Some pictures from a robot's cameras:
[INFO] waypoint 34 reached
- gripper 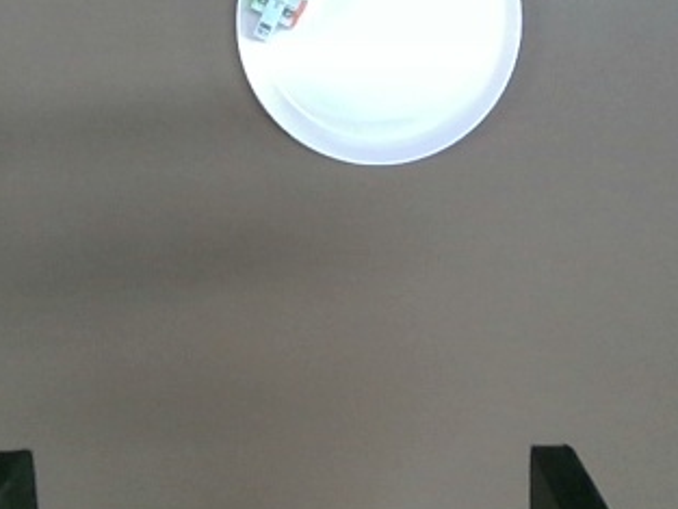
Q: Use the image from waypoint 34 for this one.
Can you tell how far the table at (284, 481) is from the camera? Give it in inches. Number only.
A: 25.4
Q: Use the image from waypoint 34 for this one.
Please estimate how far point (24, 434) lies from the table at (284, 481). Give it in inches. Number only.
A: 7.8
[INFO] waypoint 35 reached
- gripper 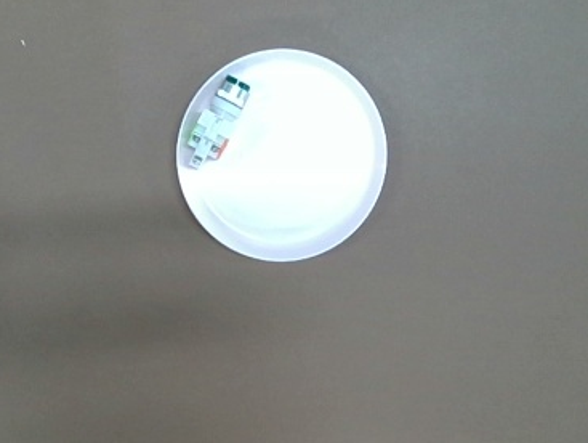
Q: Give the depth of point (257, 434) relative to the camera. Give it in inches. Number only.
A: 23.6
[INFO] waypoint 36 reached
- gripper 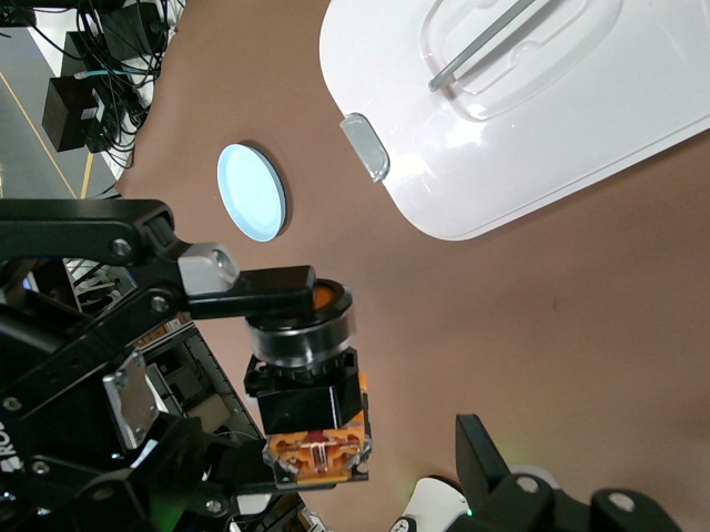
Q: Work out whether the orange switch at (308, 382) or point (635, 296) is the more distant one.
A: point (635, 296)
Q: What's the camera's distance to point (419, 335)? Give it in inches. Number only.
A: 26.5
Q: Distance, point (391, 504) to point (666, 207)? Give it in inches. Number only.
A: 32.7
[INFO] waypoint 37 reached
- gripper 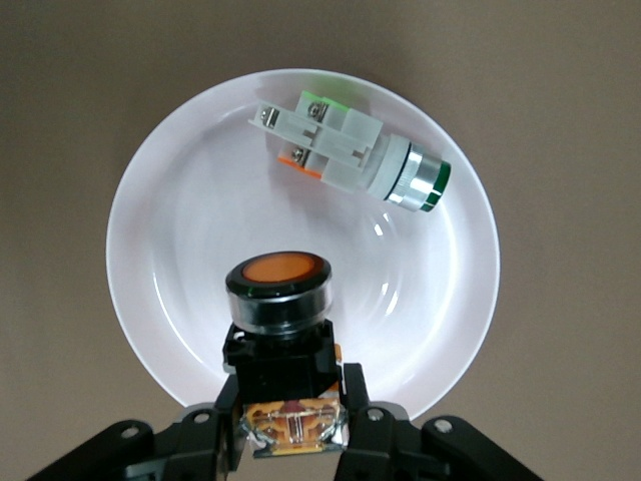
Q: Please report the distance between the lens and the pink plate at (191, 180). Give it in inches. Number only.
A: 7.5
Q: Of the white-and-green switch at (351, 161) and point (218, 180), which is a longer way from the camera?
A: point (218, 180)
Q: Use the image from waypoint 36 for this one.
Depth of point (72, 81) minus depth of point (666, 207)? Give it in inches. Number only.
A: 22.8
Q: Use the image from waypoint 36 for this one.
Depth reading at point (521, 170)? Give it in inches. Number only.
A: 12.5
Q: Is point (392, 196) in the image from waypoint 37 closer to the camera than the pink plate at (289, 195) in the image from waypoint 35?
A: Yep
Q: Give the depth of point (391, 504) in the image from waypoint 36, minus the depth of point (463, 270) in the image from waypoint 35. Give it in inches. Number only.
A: 14.1
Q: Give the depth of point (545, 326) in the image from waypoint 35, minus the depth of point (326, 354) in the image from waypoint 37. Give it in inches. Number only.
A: 18.5
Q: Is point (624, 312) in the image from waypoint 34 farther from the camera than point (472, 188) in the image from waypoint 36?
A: Yep
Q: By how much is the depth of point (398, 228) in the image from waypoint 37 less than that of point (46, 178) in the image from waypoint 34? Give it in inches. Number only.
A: 15.5
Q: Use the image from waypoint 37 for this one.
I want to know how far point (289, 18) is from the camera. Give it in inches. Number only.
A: 6.9
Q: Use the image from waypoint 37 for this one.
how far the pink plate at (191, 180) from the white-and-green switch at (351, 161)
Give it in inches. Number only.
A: 3.3
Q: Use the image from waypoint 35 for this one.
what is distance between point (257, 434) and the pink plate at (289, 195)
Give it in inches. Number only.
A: 9.3
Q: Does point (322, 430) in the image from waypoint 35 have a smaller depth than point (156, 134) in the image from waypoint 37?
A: Nope
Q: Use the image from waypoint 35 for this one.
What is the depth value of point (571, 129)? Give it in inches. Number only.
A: 22.7
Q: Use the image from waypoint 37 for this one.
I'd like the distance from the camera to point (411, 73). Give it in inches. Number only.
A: 7.0
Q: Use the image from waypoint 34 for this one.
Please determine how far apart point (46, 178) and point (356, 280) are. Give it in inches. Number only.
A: 9.0
